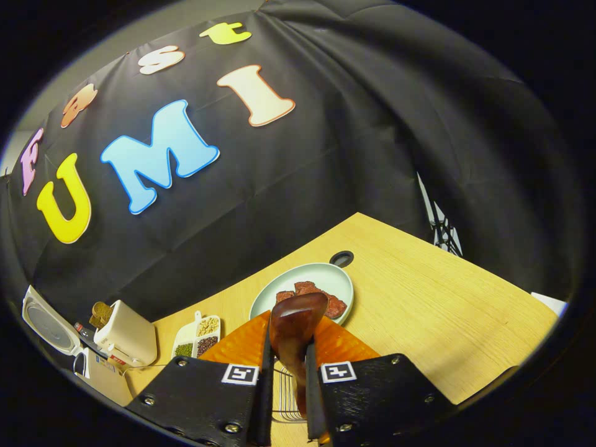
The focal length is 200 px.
Query: I need the actual distance from the surface at [205, 331] to the surface at [410, 258], not the on-screen one. In cm, please.
Result: 43.6
Query: I need the actual distance from the surface at [279, 236] to the surface at [322, 123], not the on-screen one. In cm, please.
Result: 43.9
Query: I need the actual distance from the surface at [241, 226] to the surface at [398, 249], not the on-screen one. In cm, please.
Result: 43.2
Query: Judging by depth only, is the surface at [322, 123] nearer to the viewer than the surface at [410, 258]? (yes/no)
Result: no
Query: Please identify which of the surface at [279, 236] and the surface at [398, 249] is nearest the camera.
Result: surface at [398, 249]
